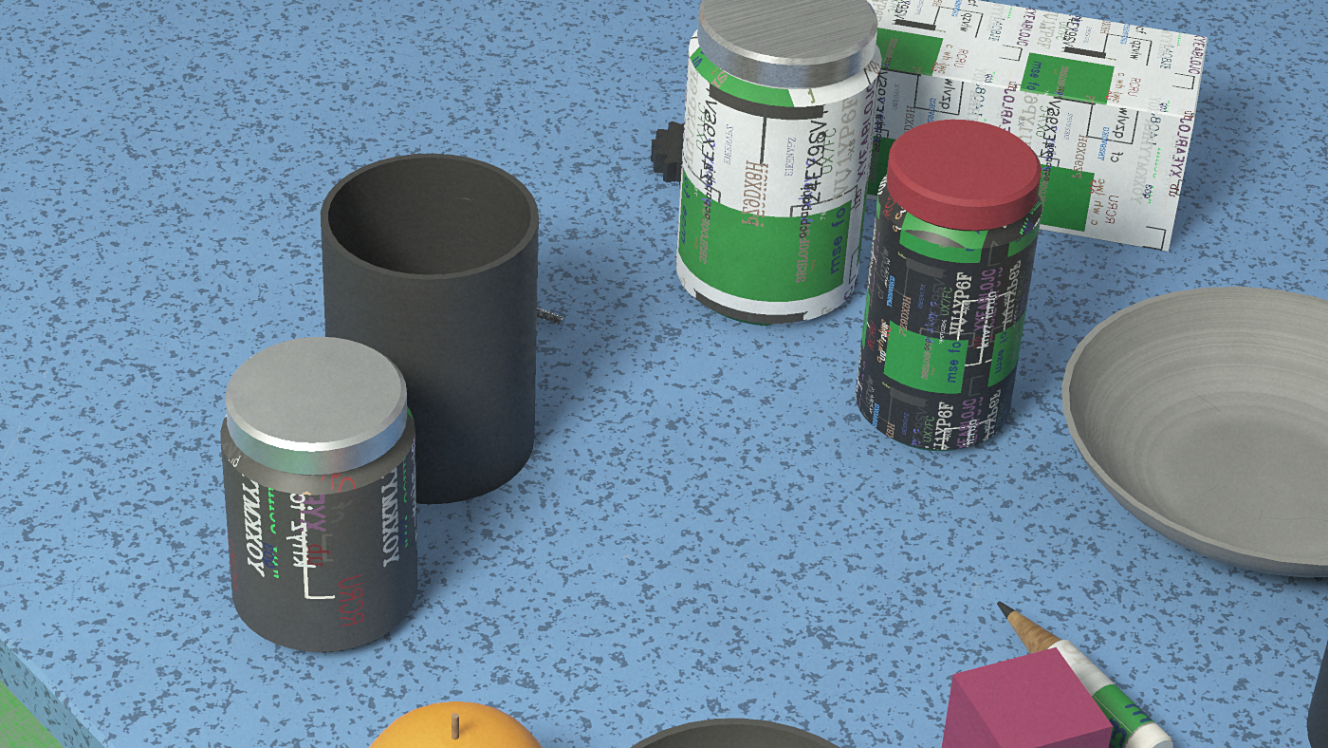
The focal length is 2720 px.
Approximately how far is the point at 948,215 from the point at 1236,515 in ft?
0.580

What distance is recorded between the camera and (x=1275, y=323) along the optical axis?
1.166m

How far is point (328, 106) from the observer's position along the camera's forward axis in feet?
4.309

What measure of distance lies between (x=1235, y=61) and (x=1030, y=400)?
0.311 m

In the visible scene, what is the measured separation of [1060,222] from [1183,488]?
18.5 centimetres

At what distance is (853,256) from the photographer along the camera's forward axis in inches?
46.77

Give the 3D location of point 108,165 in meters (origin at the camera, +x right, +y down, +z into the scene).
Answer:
(-0.259, -0.097, 1.266)

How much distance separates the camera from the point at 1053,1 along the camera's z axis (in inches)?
55.99

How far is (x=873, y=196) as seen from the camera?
1.270 meters

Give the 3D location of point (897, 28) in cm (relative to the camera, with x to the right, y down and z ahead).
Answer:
(10.8, -16.0, 125.3)

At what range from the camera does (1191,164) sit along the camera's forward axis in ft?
4.290

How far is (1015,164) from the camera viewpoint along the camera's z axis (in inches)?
42.13

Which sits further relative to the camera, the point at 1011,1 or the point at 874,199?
the point at 1011,1

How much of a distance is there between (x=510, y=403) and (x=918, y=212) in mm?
178

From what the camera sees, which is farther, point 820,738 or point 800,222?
point 800,222

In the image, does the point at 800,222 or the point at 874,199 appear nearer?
the point at 800,222

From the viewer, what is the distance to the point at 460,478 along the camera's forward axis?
1086mm

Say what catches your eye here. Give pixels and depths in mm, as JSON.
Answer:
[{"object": "jar", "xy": [777, 156], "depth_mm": 1130}]
